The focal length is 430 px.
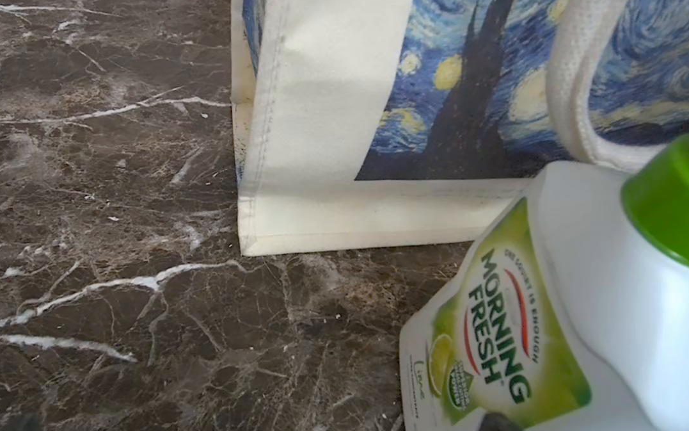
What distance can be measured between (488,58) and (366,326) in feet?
0.522

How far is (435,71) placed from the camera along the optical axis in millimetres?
203

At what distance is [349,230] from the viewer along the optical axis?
30.7 centimetres

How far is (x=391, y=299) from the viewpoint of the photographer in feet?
0.976

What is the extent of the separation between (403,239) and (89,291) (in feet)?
0.700

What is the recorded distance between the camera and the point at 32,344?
220mm

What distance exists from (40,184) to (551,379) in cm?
31.7

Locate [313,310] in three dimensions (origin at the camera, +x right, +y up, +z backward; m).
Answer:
(-0.022, -0.056, -0.278)

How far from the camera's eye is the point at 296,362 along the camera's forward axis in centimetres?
25.7

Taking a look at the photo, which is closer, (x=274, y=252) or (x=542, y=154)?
(x=542, y=154)

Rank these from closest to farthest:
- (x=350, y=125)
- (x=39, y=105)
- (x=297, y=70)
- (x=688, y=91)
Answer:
(x=297, y=70) → (x=350, y=125) → (x=688, y=91) → (x=39, y=105)

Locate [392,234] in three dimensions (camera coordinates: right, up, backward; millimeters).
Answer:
(30, -12, -317)

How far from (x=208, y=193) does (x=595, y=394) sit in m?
0.248

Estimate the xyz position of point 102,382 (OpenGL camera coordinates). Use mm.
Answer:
(-135, -87, -220)

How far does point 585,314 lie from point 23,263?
0.954 feet

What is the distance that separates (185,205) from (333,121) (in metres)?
0.145

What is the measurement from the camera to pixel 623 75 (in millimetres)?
237

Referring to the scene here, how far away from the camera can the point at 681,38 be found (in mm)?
236

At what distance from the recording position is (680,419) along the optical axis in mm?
129

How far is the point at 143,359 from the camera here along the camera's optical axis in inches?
9.16

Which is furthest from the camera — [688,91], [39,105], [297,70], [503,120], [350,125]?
[39,105]

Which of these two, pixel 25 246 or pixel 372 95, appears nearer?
pixel 372 95

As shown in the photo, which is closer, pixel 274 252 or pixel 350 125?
pixel 350 125
